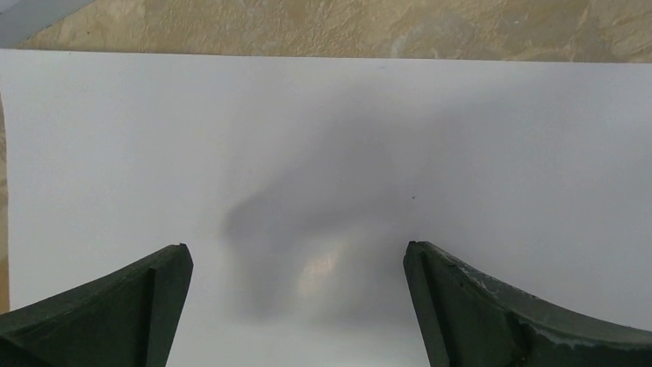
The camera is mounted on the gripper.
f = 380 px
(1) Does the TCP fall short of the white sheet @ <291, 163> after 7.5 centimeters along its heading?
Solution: no
